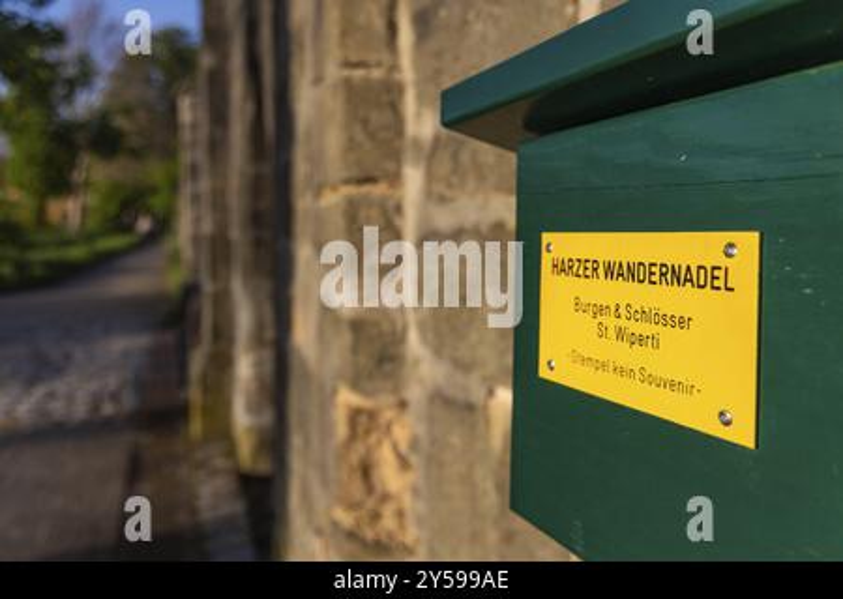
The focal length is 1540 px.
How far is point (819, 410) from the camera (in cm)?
77.3
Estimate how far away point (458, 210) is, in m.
1.15
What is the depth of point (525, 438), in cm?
93.5
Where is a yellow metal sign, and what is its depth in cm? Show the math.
Location: (656, 324)
Edge pixels: (542, 268), (757, 371)
Size in the image = sqrt((757 - 542)^2 + (371 - 268)^2) = 238 px
Actual size ≈ 13.0 cm
Distance from the camera = focal length * actual size / size in the image = 1540 * 13.0 / 238 = 84.1 cm
